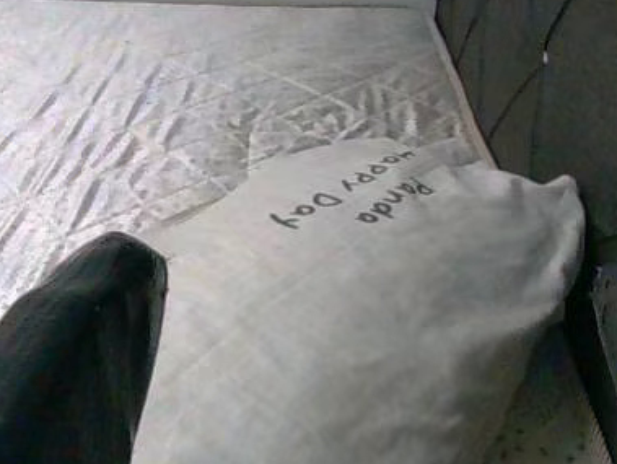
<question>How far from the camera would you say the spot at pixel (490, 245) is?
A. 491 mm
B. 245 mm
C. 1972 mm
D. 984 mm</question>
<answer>A. 491 mm</answer>
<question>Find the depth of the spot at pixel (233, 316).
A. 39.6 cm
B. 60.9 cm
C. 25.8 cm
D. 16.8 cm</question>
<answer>A. 39.6 cm</answer>
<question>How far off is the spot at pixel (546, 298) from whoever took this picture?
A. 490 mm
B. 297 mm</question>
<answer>A. 490 mm</answer>
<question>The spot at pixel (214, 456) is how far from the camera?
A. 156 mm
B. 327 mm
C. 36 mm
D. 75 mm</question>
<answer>B. 327 mm</answer>
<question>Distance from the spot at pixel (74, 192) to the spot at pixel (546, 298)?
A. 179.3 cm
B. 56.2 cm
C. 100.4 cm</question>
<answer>B. 56.2 cm</answer>
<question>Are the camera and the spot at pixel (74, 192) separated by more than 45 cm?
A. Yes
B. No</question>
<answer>A. Yes</answer>
